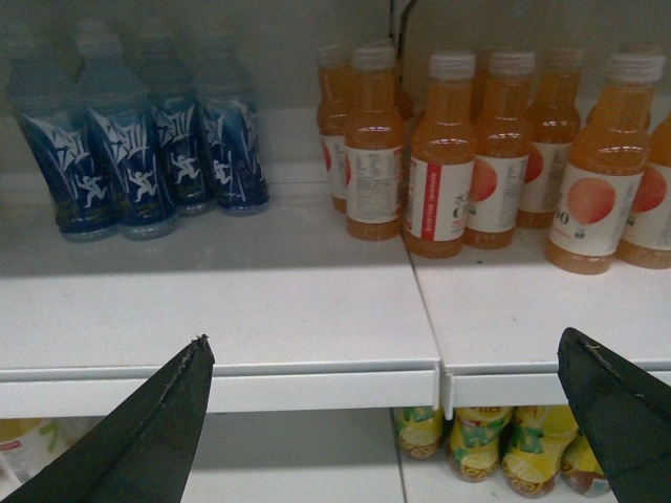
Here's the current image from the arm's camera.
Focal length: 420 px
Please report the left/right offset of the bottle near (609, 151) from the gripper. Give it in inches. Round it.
right: 9in

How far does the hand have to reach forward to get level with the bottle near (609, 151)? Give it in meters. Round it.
approx. 0.29m

